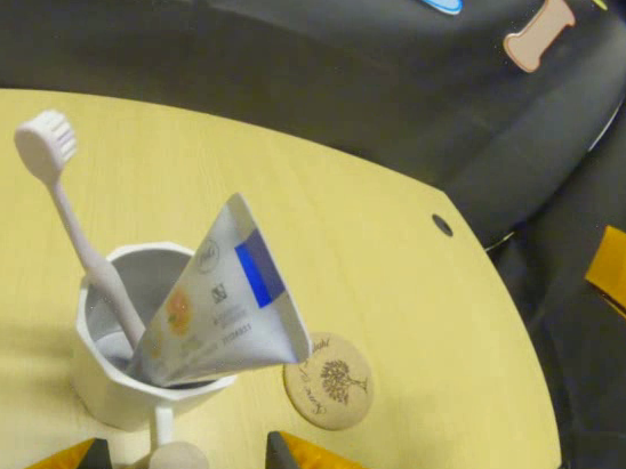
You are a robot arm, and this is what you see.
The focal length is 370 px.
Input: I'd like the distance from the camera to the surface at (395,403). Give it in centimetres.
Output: about 33.6 cm
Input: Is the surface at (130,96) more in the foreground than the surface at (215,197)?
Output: no
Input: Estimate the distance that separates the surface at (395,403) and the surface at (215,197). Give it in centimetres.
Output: about 32.1 cm
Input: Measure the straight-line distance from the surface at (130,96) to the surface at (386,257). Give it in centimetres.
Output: about 46.1 cm
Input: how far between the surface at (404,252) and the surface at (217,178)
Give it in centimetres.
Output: about 29.9 cm
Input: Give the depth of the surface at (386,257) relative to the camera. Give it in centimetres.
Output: about 51.0 cm
